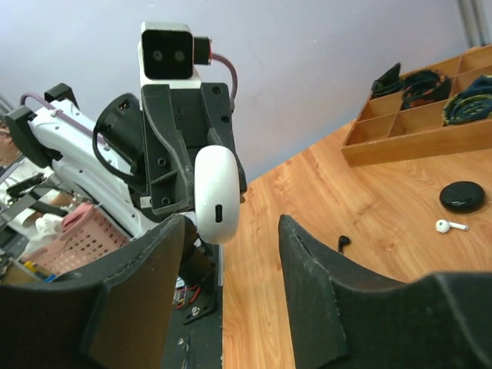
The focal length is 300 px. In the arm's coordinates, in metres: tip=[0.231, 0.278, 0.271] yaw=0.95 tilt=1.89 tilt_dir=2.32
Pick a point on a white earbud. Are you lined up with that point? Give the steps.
White earbud: pixel (450, 225)
Going straight down, the gripper lands at: (230, 221)
Gap right in the image ~ 0.158 m
Gap up in the image ~ 0.179 m
Image right, in the arm's axes = (cos(yaw), sin(yaw)) = (cos(0.95), sin(0.95)) = (0.582, 0.813)
Image up, in the arm's axes = (-sin(yaw), cos(yaw)) = (-0.813, 0.582)
Move = gap right * image right + gap up * image up = 0.158 * (0.582, 0.813) + 0.179 * (-0.813, 0.582) = (-0.054, 0.233) m
New position = tip + move = (0.231, 0.278) + (-0.054, 0.233) = (0.177, 0.511) m
Distance to move = sqrt((-0.054)**2 + 0.233**2) = 0.239 m
Lined up (within 0.02 m)? 0.239 >= 0.02, so no
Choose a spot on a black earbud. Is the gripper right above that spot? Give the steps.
Black earbud: pixel (343, 243)
Going straight down, the gripper lands at: (230, 221)
Gap right in the image ~ 0.028 m
Gap up in the image ~ 0.232 m (as if seen from straight overhead; perspective puts the point's pixel below the landing spot)
Image right, in the arm's axes = (cos(yaw), sin(yaw)) = (cos(0.95), sin(0.95)) = (0.582, 0.813)
Image up, in the arm's axes = (-sin(yaw), cos(yaw)) = (-0.813, 0.582)
Move = gap right * image right + gap up * image up = 0.028 * (0.582, 0.813) + 0.232 * (-0.813, 0.582) = (-0.172, 0.158) m
New position = tip + move = (0.231, 0.278) + (-0.172, 0.158) = (0.059, 0.436) m
Distance to move = sqrt((-0.172)**2 + 0.158**2) = 0.234 m
Lined up (within 0.02 m)? 0.234 >= 0.02, so no
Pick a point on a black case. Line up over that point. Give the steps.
Black case: pixel (461, 196)
Going straight down, the gripper lands at: (230, 221)
Gap right in the image ~ 0.189 m
Gap up in the image ~ 0.202 m
Image right, in the arm's axes = (cos(yaw), sin(yaw)) = (cos(0.95), sin(0.95)) = (0.582, 0.813)
Image up, in the arm's axes = (-sin(yaw), cos(yaw)) = (-0.813, 0.582)
Move = gap right * image right + gap up * image up = 0.189 * (0.582, 0.813) + 0.202 * (-0.813, 0.582) = (-0.054, 0.271) m
New position = tip + move = (0.231, 0.278) + (-0.054, 0.271) = (0.177, 0.549) m
Distance to move = sqrt((-0.054)**2 + 0.271**2) = 0.276 m
Lined up before moving (within 0.02 m)? 0.276 >= 0.02, so no
